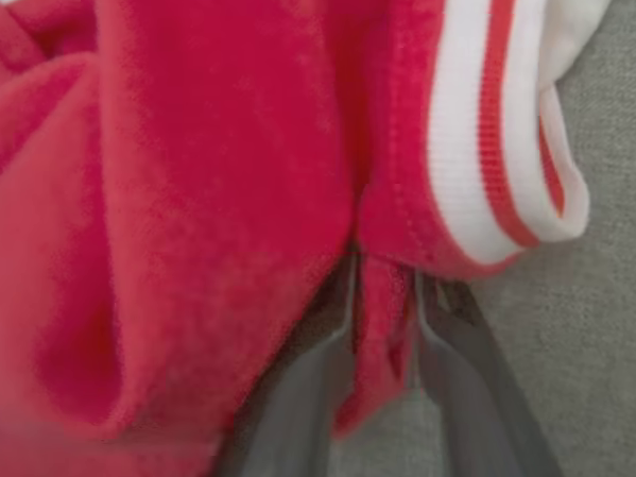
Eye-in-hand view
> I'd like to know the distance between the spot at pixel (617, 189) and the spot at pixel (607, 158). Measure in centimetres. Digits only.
0.7
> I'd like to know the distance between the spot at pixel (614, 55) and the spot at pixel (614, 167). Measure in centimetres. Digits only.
2.5
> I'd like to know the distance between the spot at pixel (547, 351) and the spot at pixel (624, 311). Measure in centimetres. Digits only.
1.5
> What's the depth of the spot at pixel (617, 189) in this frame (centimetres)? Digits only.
9.0
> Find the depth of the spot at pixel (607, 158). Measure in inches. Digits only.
3.6
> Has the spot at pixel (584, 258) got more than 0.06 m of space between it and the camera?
Yes.
